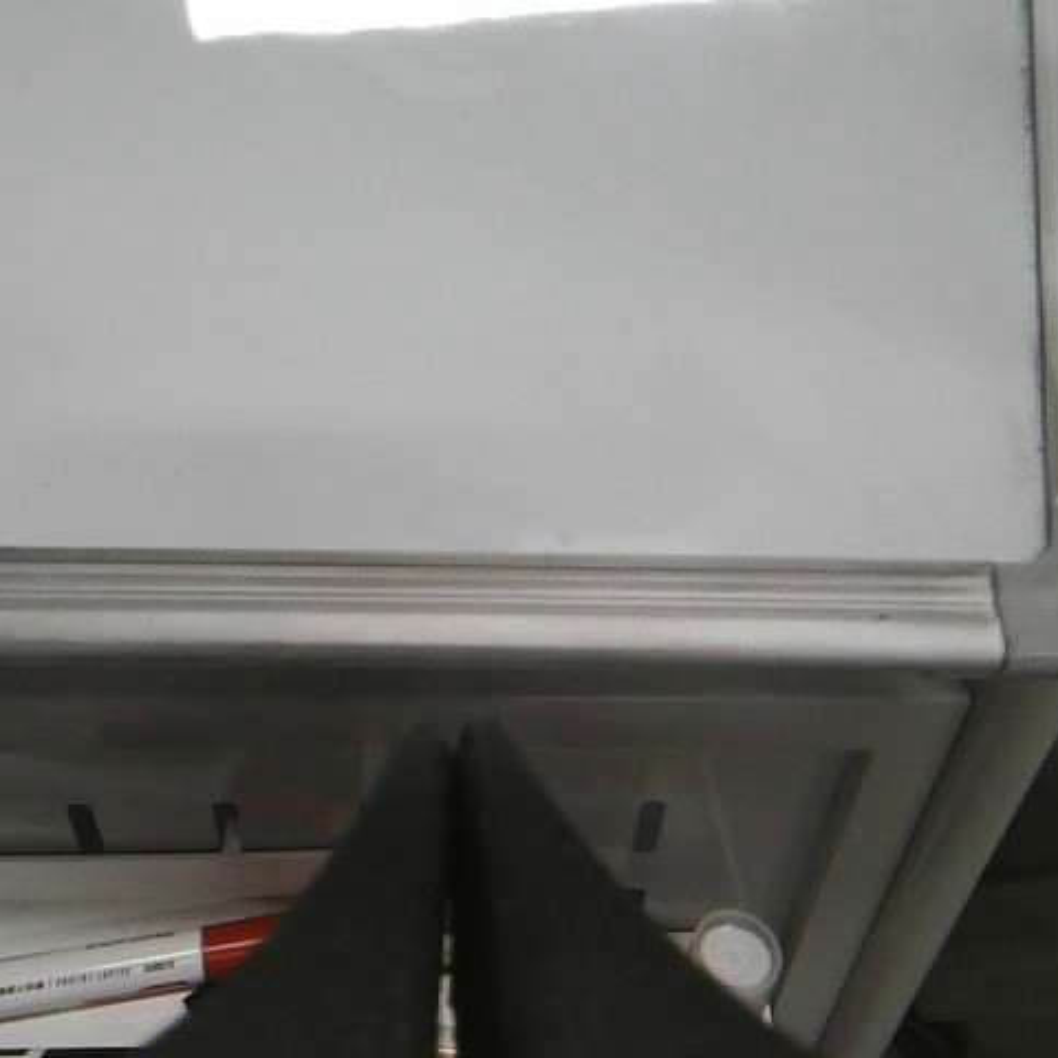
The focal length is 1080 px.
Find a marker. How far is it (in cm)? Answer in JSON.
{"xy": [144, 964], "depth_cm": 29.3}
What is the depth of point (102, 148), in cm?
20.6
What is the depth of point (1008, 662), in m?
0.196
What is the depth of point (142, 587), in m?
0.199
